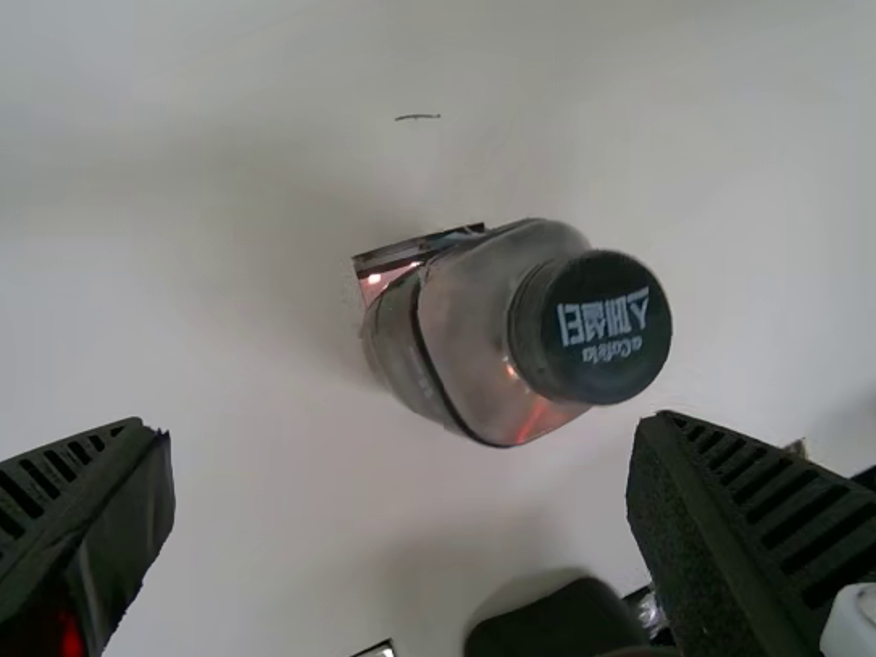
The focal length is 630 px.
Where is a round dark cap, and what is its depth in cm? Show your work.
Location: (589, 315)
Edges: (508, 327), (671, 327)
Size in pixels = 671 − 508 = 163 px
True size ≈ 4.2 cm
Distance = focal length × true size ÷ size in pixels = 630 × 4.2 ÷ 163 = 16.2 cm
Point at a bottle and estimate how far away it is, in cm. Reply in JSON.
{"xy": [520, 330], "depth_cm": 16.6}
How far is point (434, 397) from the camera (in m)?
0.225
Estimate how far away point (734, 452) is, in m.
0.100
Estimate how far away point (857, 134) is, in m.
0.390
